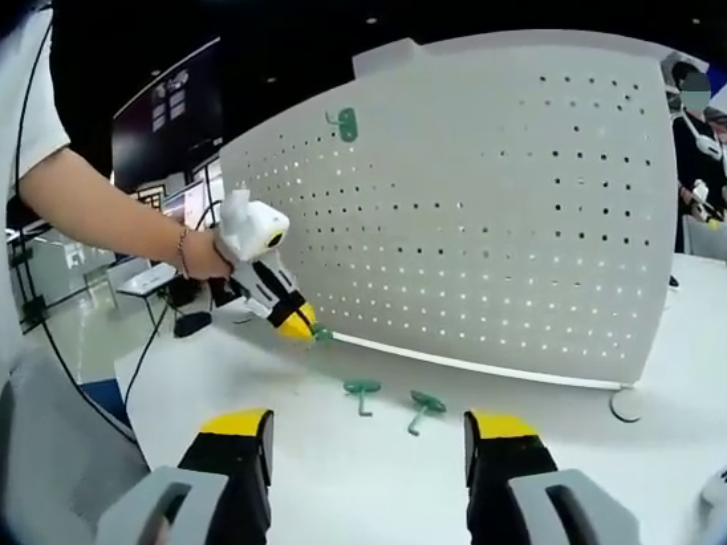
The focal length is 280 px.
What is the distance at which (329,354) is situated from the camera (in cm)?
41.0

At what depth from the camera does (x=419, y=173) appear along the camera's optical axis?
0.948ft

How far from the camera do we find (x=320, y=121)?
337 millimetres

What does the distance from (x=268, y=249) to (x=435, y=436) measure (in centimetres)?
28.0

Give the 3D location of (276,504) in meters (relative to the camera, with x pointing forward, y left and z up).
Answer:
(0.174, 0.077, -0.202)

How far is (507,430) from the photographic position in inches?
3.00

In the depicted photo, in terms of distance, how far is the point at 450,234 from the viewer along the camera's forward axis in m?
0.29

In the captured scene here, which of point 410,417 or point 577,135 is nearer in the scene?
point 577,135

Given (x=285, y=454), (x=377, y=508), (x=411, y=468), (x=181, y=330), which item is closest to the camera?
(x=377, y=508)

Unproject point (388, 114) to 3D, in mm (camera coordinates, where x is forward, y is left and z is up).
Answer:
(284, -28, 181)

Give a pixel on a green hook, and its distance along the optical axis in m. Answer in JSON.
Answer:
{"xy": [345, 123], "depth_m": 0.318}

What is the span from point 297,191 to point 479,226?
0.870 ft

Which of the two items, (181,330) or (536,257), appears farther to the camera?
(181,330)

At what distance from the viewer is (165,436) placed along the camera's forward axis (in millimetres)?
243

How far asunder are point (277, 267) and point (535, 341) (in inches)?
12.97

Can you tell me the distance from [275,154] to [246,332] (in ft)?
1.12

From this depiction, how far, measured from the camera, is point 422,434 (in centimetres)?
24.4

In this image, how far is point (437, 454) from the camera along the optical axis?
0.22 meters
